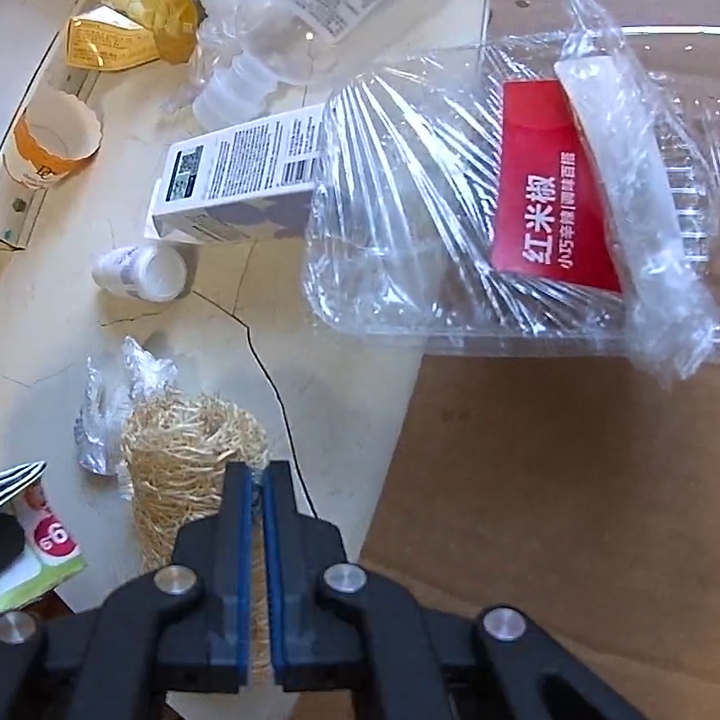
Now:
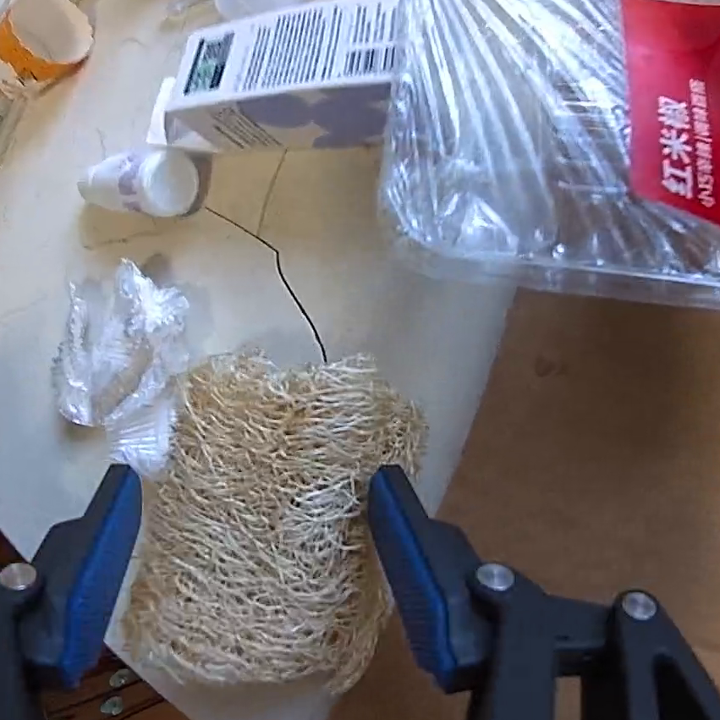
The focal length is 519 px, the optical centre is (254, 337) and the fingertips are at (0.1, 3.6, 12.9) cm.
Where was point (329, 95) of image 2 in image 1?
[273, 201]
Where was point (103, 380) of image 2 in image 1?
[114, 436]
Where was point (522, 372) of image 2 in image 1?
[431, 418]
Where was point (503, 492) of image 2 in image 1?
[424, 516]
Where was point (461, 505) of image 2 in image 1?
[387, 528]
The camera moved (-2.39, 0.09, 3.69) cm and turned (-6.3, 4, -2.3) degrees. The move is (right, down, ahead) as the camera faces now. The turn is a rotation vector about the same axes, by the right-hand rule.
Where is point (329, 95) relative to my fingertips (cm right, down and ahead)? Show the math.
Same point in image 1: (273, 201)
Lens distortion: too large to triangulate
Depth by eye ≈ 13.0 cm
Right of the camera ≈ 2.1 cm
Down from the camera ≈ -6.6 cm
Offset = (right, down, depth) − fingertips = (2.1, -6.6, 13.0) − (0.1, 3.6, 12.9) = (2.0, -10.2, 0.1) cm
Would the fingertips close on that exact spot? no
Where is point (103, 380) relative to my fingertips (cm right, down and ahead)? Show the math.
Same point in image 1: (114, 436)
Lens distortion: small
With the camera's turn undone = (114, 436) rotated by (6.3, -4, 2.3) degrees = (74, 373)
Shift in x = 74 − 103 = -29 px
Pixels from centre = 74 − 254 = -180 px
Depth = (focal length × move right − pixels from centre × move ahead) ÷ shift = (519 × (-2.39) − (-180) × 3.69) ÷ (-29) = (-1240.41 − (-664.2)) ÷ (-29) = -576.21 ÷ (-29) = 19.9 cm
Right of the camera ≈ -6.0 cm
Down from the camera ≈ 1.7 cm
Offset = (right, down, depth) − fingertips = (-6.0, 1.7, 19.9) − (0.1, 3.6, 12.9) = (-6.1, -1.9, 7.0) cm
Would the fingertips close on that exact spot? no
